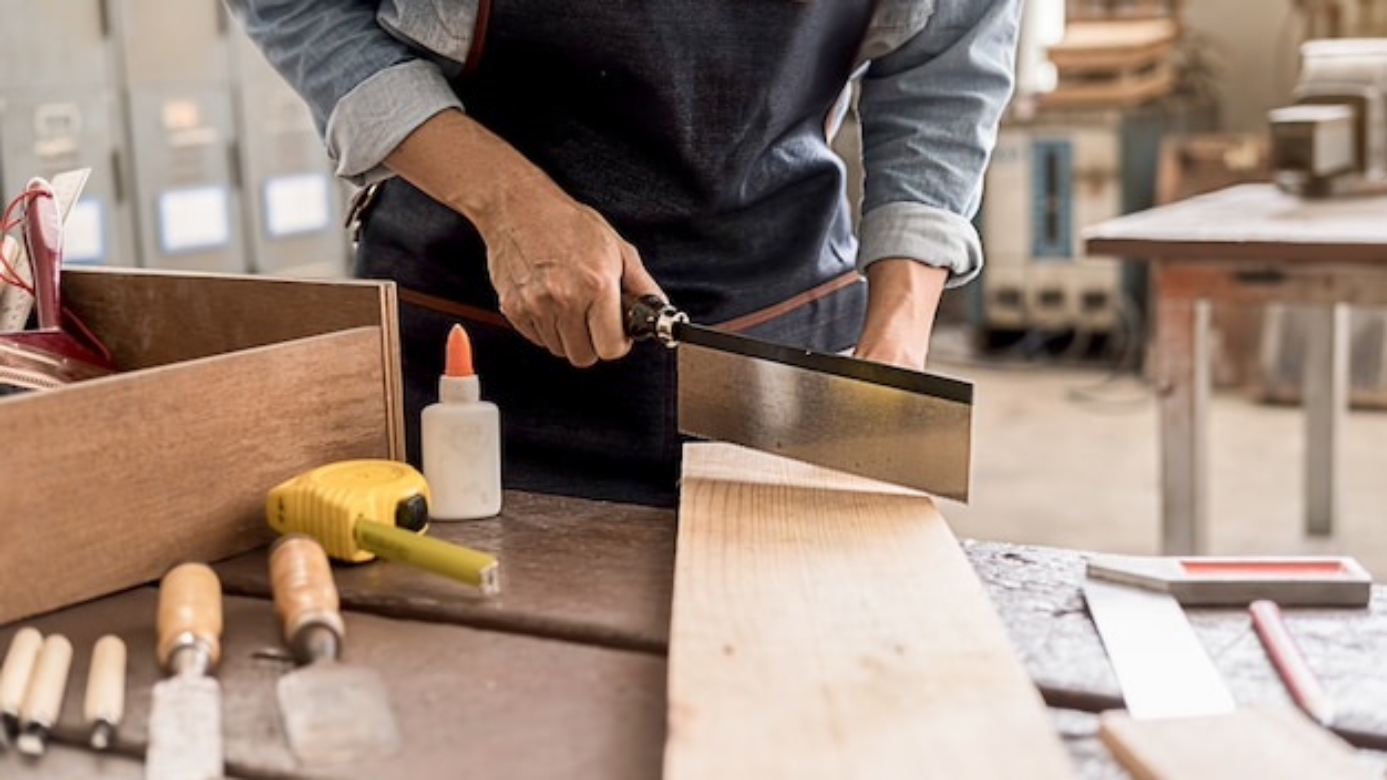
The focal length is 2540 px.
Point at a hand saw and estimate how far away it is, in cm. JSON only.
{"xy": [814, 402], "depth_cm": 187.4}
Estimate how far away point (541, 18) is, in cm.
203.6
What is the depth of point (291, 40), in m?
2.03
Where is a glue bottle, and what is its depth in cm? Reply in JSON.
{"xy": [461, 442], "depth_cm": 185.8}
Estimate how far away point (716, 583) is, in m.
1.66
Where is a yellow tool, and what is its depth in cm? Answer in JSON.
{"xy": [375, 519], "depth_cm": 176.5}
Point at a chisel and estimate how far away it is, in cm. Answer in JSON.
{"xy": [320, 679], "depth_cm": 156.4}
